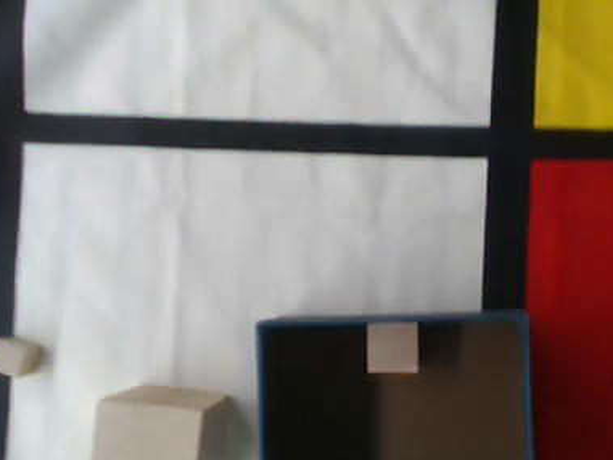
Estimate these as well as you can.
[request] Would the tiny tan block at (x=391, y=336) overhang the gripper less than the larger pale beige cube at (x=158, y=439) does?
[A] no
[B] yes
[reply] B
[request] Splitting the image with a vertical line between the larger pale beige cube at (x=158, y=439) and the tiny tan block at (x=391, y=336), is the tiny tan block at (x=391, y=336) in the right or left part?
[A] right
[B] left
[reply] A
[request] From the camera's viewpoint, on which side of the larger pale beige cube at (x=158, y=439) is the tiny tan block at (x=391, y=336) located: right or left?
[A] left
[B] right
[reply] B
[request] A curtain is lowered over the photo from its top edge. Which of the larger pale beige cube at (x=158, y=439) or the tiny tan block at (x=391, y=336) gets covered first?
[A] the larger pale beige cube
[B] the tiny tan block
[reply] B
